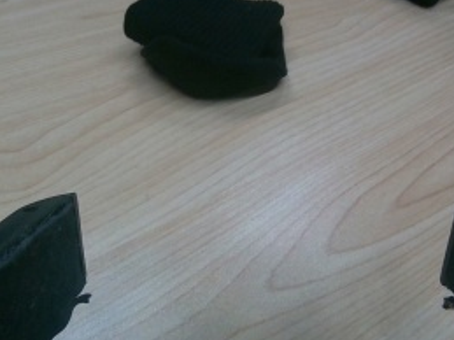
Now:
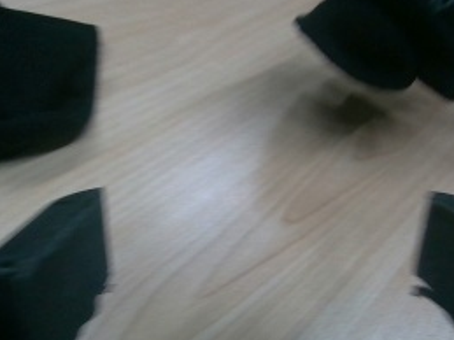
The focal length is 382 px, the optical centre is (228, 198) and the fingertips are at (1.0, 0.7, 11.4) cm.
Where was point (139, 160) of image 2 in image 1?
[328, 105]
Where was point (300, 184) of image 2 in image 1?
out of view
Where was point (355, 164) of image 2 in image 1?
out of view
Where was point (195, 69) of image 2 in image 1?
[363, 42]
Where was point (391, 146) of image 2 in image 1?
out of view
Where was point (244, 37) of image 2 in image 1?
[403, 20]
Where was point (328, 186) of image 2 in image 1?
out of view
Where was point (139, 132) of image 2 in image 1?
[324, 86]
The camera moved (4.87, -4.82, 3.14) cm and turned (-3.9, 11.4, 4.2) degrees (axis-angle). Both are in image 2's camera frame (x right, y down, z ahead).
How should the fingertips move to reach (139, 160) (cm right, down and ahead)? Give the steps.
In image 1: (328, 105)
Lens distortion: small
Without the rotation = (328, 105) rotated by (3.9, -11.4, -4.2) degrees = (243, 76)
Parallax in x = 243 - 139 = 104 px
Pixels from centre = 243 - 228 = 15 px
Depth = (focal length × move right - pixels from centre × move ahead) / parallax = (382 × 4.87 - 15 × 3.14) / 104 = (1860.34 - 47.1) / 104 = 1813.24 / 104 = 17.4 cm
Right of the camera = (x - centre x) × depth / focal length = (139 - 228) × 17.4 / 382 = -4.1 cm
Down from the camera = (y - centre y) × depth / focal length = (160 - 198) × 17.4 / 382 = -1.7 cm
From the fingertips = (right, down, depth) - fingertips = (-4.1, -1.7, 17.4) - (1.0, 0.7, 11.4) = (-5.1, -2.4, 6.0) cm
If I closed now, would that point be between the fingertips? no
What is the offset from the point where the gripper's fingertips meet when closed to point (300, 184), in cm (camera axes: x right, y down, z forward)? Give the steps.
In image 1: out of view, so can't triangulate
Depth by eye ≈ 17.9 cm
Right of the camera = (x - centre x) × depth / focal length = (300 - 228) × 17.9 / 382 = 3.4 cm
Down from the camera = (y - centre y) × depth / focal length = (184 - 198) × 17.9 / 382 = -0.7 cm
From the fingertips = (right, down, depth) - fingertips = (3.4, -0.7, 17.9) - (1.0, 0.7, 11.4) = (2.4, -1.4, 6.5) cm
If I closed now, would that point be between the fingertips? no
